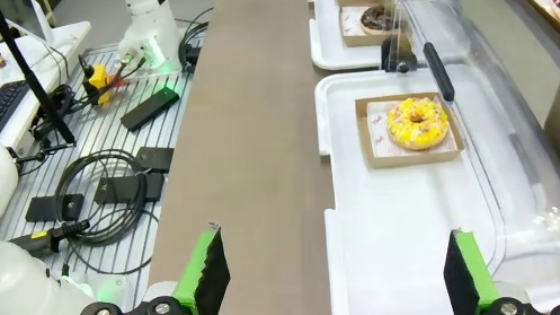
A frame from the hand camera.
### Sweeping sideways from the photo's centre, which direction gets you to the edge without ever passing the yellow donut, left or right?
left

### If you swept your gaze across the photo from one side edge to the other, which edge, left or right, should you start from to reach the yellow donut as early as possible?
right

